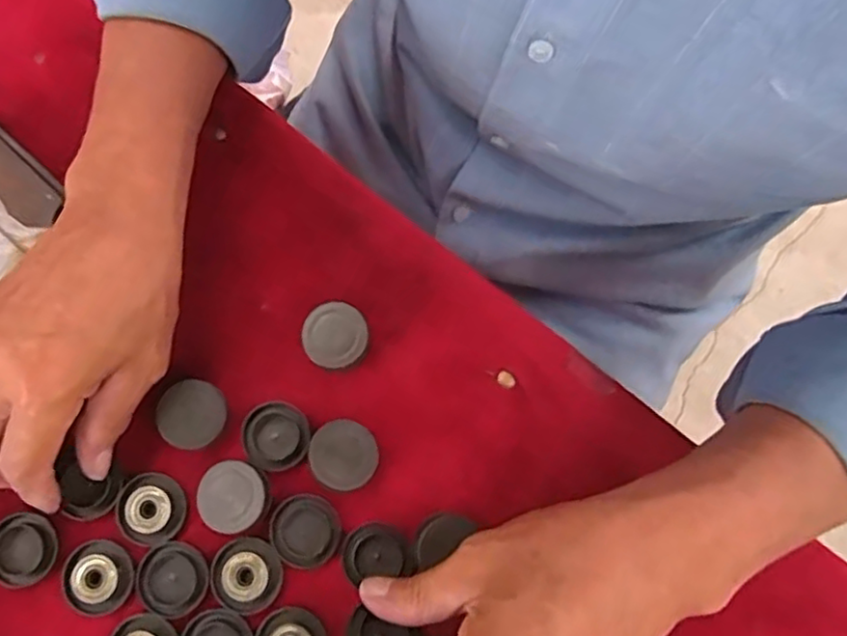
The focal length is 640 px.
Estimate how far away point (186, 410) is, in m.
0.304
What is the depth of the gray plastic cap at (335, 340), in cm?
32.1
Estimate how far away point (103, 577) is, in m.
0.296
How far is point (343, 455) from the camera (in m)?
0.299
